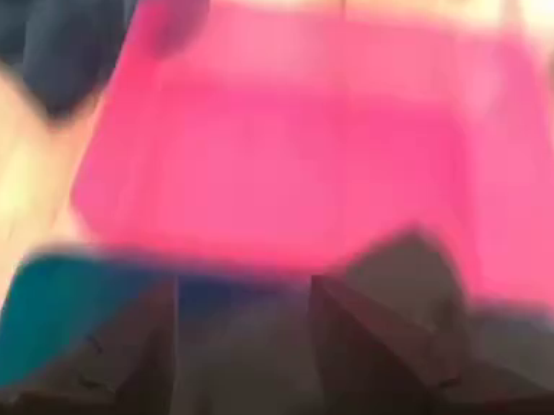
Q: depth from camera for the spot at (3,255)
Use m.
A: approx. 0.270 m
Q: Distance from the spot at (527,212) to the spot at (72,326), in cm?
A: approx. 25.5 cm
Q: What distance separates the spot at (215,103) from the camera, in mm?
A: approx. 349 mm
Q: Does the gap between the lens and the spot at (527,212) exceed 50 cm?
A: nope
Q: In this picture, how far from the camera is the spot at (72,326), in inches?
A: approx. 8.2 in
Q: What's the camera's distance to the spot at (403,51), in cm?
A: approx. 35.0 cm
